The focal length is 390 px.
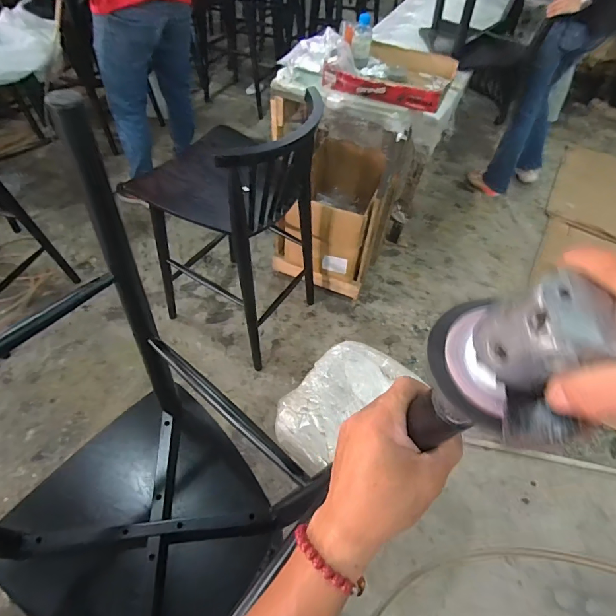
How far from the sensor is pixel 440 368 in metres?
0.255

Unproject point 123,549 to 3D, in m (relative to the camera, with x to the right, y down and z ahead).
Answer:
(-0.317, 0.413, 0.673)

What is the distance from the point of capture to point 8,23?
168.5 centimetres

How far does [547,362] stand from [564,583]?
133.2cm

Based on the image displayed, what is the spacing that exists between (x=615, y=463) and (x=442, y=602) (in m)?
0.759

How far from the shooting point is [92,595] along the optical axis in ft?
2.146

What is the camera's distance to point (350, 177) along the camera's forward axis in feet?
5.858

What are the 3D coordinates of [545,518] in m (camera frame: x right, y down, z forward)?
(0.759, 0.672, 1.262)

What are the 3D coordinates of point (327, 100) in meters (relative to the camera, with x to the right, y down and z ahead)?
(0.056, -0.606, 1.145)

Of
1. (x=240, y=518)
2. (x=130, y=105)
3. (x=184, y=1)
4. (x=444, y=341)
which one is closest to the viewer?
(x=444, y=341)

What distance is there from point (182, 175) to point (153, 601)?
41.57 inches

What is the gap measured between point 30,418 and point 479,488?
1540 mm

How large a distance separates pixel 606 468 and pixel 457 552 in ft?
1.999

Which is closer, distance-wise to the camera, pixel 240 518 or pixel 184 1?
pixel 240 518

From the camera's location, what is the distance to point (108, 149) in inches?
89.79

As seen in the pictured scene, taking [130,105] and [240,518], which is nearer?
[240,518]

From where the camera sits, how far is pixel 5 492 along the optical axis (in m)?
1.178

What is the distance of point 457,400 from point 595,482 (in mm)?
1458

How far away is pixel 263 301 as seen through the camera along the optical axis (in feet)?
6.009

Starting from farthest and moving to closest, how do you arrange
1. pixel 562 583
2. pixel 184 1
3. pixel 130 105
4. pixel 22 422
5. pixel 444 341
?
1. pixel 130 105
2. pixel 184 1
3. pixel 22 422
4. pixel 562 583
5. pixel 444 341

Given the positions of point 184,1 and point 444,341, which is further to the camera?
point 184,1

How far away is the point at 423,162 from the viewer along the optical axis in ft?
5.158

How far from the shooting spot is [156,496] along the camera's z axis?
0.703 m
